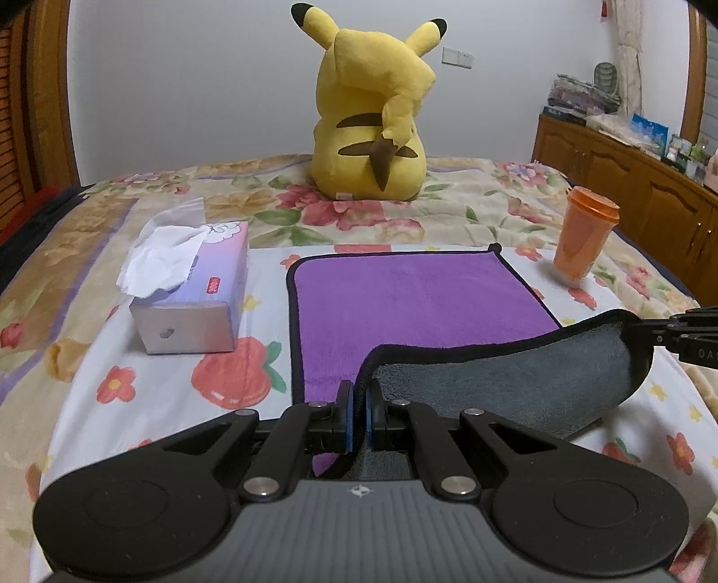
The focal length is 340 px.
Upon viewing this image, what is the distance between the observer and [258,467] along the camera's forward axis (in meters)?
0.065

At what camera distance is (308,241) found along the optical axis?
48.3cm

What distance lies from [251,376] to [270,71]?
1485mm

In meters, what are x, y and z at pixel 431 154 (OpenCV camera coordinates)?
(0.366, -0.830, 1.608)

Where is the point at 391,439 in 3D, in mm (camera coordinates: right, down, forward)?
(9, 40, 98)

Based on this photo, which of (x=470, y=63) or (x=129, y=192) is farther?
(x=470, y=63)

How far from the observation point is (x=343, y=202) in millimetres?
577

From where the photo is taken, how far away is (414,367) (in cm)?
17.3

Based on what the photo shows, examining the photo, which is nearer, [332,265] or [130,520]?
[130,520]

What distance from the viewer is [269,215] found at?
0.533 m

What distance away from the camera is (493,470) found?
0.222 feet

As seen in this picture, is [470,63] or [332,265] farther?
[470,63]

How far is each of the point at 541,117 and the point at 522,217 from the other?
4.695ft

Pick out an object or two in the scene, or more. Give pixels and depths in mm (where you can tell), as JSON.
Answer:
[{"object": "yellow plush", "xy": [373, 122], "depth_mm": 545}, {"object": "bed", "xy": [80, 404]}, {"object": "towel", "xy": [404, 295], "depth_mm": 356}, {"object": "tissue box", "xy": [193, 292], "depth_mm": 244}]

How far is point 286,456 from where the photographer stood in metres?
0.070

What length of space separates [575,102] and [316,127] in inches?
61.52

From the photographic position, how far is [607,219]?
0.338 m

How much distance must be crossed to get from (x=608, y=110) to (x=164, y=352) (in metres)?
2.116
